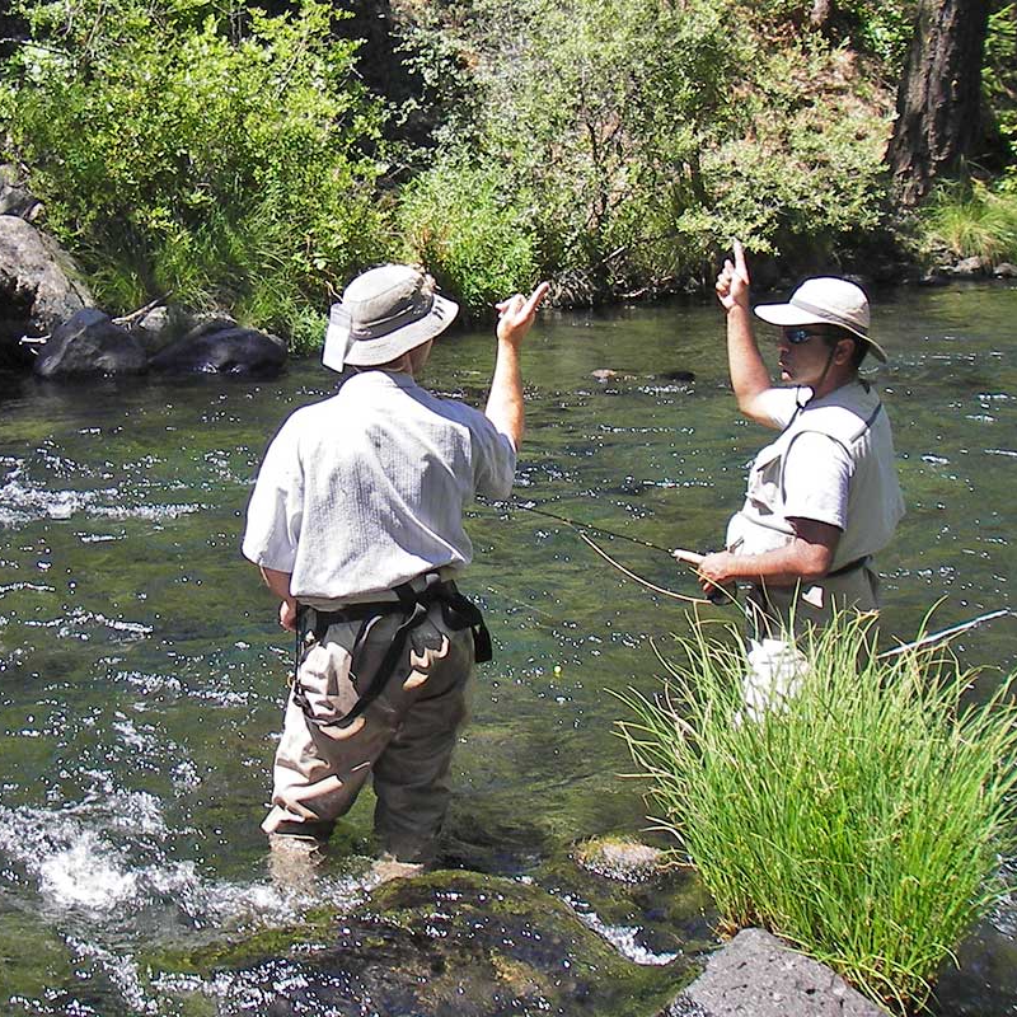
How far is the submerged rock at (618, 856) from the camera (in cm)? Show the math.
Endpoints: (575, 848), (663, 868)
Real size ≈ 29.0 cm
Size in the image = sqrt((663 - 575)^2 + (868 - 848)^2) = 90 px
Focal length ≈ 1510 px
Distance from the camera = focal length * real size / size in the image = 1510 * 29.0 / 90 = 486.6 cm
